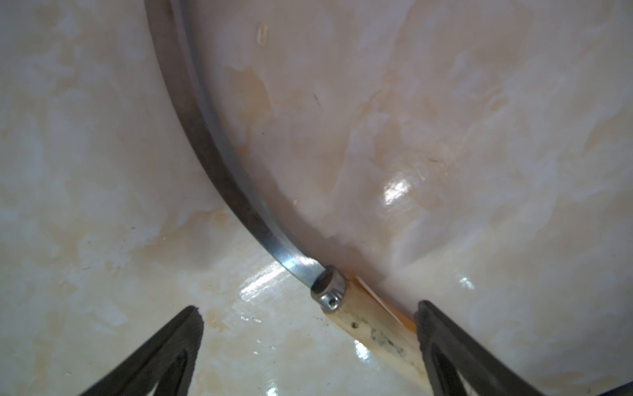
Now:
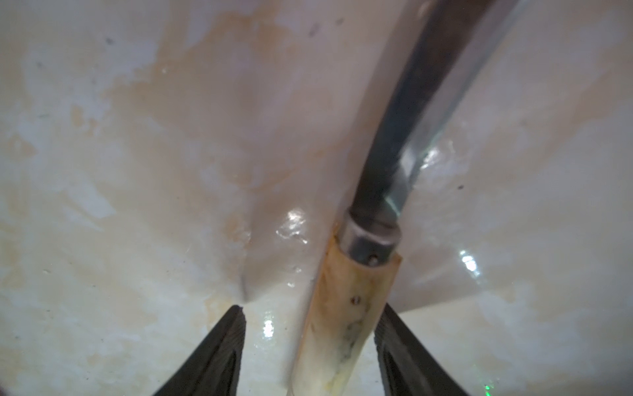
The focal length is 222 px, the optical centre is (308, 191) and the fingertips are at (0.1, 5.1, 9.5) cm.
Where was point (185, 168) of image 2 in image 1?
[177, 287]
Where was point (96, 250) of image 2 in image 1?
[111, 350]
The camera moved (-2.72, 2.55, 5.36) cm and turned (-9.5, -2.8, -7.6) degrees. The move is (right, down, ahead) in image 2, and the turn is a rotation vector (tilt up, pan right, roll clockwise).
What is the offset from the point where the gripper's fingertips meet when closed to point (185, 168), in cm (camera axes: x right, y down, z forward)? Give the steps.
In image 1: (177, 287)
Lens distortion: small, but non-square pixels can throw off triangulation
Estimated depth ~ 7.6 cm
Right of the camera = (x - centre x) * depth / focal length = (185 - 308) * 7.6 / 222 = -4.2 cm
Down from the camera = (y - centre y) * depth / focal length = (168 - 191) * 7.6 / 222 = -0.8 cm
From the fingertips = (right, down, depth) - fingertips = (-4.2, -0.8, 7.6) - (0.1, 5.1, 9.5) = (-4.3, -5.9, -1.9) cm
Between the fingers? no
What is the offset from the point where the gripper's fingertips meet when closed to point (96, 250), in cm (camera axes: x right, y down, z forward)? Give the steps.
In image 1: (111, 350)
Lens distortion: small
With the camera's turn undone = (111, 350) rotated by (9.5, 2.8, 7.6) degrees = (130, 273)
Shift in x = 130 - 96 = 34 px
Pixels from centre = 130 - 308 = -178 px
Depth = (focal length * move right - pixels from centre * move ahead) / shift = (222 * (-2.72) - (-178) * 5.36) / 34 = (-603.84 - (-954.08)) / 34 = 350.24 / 34 = 10.3 cm
Right of the camera ~ -9.9 cm
Down from the camera ~ 2.6 cm
From the fingertips = (right, down, depth) - fingertips = (-9.9, 2.6, 10.3) - (0.1, 5.1, 9.5) = (-10.0, -2.5, 0.8) cm
Between the fingers? no
